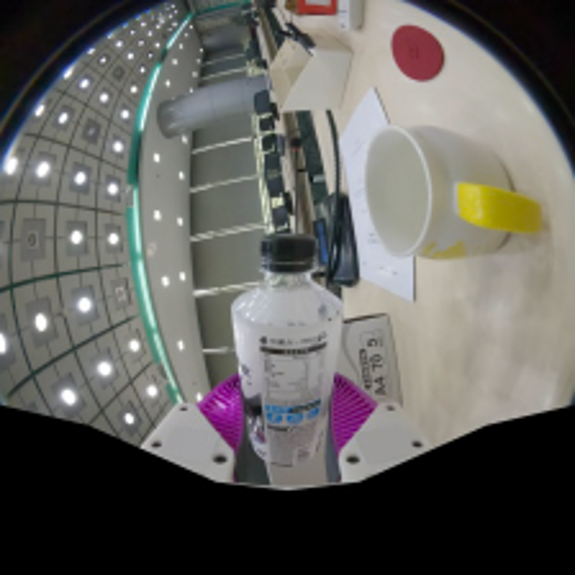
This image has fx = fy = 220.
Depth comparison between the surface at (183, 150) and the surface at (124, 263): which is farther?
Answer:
The surface at (183, 150).
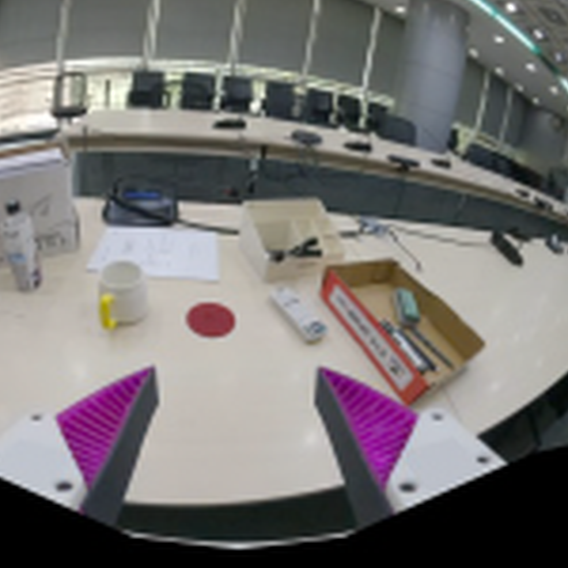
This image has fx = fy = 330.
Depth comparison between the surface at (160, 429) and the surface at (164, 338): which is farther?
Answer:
The surface at (164, 338).
